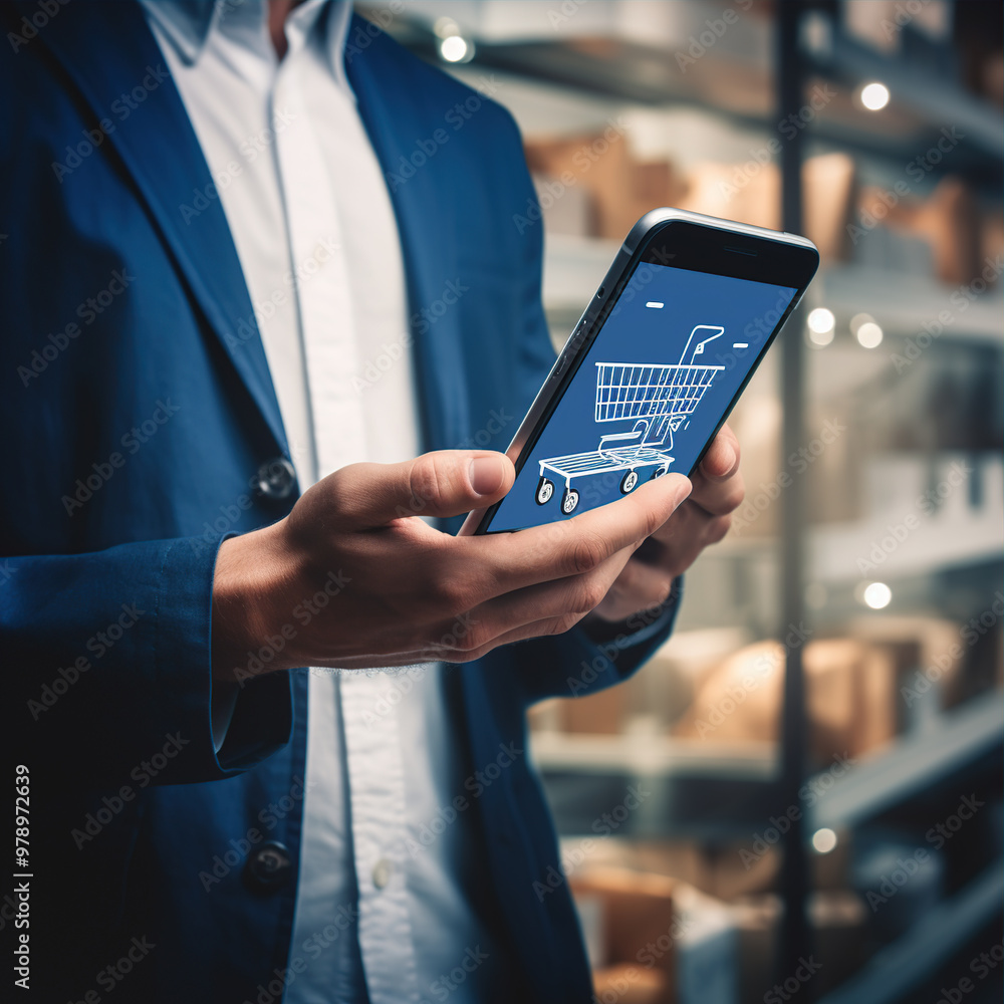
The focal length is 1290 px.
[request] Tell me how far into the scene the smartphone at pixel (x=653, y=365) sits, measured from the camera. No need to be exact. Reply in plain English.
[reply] Depth: 45 centimeters.
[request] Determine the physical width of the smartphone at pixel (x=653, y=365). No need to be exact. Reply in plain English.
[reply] Around 6 centimeters, I'd say.
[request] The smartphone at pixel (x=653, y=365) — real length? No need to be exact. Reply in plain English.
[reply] About 14 centimeters, I think.
